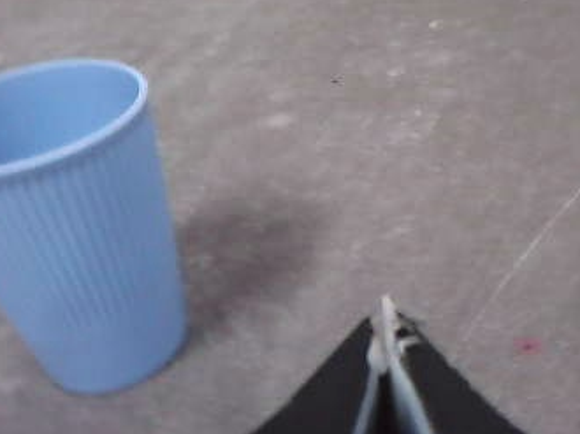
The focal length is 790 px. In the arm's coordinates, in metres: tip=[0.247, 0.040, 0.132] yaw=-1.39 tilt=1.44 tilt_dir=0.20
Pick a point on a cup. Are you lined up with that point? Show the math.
Cup: at (50, 215)
Going straight down, the gripper lands: below the image
Gap right in the image ~ -0.109 m
Gap up in the image ~ 0.106 m
Image right, in the arm's axes = (cos(yaw), sin(yaw)) = (cos(-1.39), sin(-1.39)) = (0.180, -0.984)
Image up, in the arm's axes = (-sin(yaw), cos(yaw)) = (0.984, 0.180)
Move = gap right * image right + gap up * image up = -0.109 * (0.180, -0.984) + 0.106 * (0.984, 0.180) = (0.085, 0.126) m
Target = tip + move = (0.247, 0.040) + (0.085, 0.126) = (0.332, 0.166) m
Distance to move = sqrt(0.085**2 + 0.126**2) = 0.152 m
Lined up (within 0.02 m)? 0.152 >= 0.02, so no
